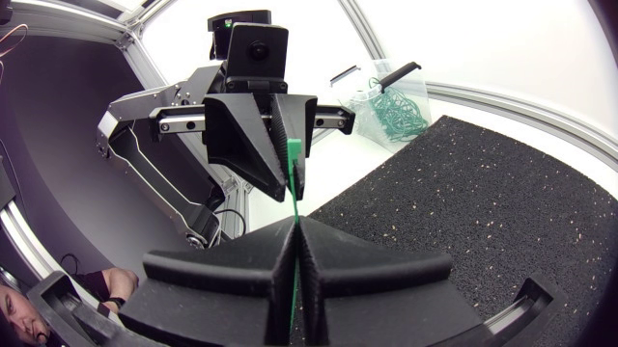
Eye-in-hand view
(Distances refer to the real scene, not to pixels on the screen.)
The distance separating the spot at x=226, y=109 and the spot at x=281, y=145 is roughly 3.9 cm.
Seen from the camera, the spot at x=351, y=19 lies at a depth of 67.7 cm.
The spot at x=238, y=40 lies at roughly 14.2 cm from the camera.
The estimated depth of the spot at x=281, y=145 from the camera is 11.6 cm.
Comparing how far the spot at x=401, y=292 and the spot at x=226, y=109 are from the camera, the farther is the spot at x=226, y=109.
The spot at x=406, y=138 appears at a camera distance of 47.4 cm.
The distance from the camera to the spot at x=264, y=160 is 9.5 cm.
